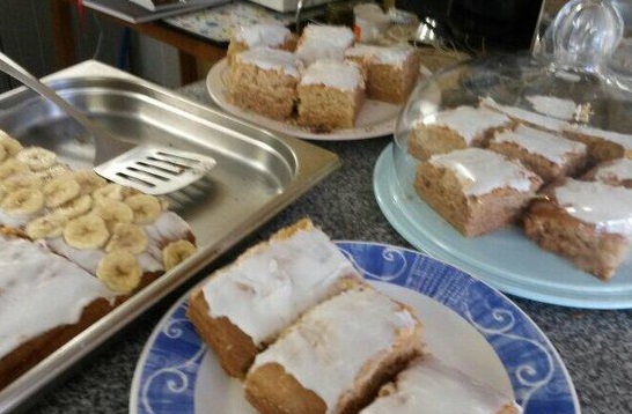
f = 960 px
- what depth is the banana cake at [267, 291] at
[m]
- About 0.645 meters.
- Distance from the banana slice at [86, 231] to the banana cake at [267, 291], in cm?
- roughly 17.1 centimeters
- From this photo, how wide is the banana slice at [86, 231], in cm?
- About 3.5 centimeters, judging by the image.
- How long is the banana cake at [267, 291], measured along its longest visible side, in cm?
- That's around 10.8 centimeters.
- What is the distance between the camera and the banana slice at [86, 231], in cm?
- It's about 73.2 centimeters away.
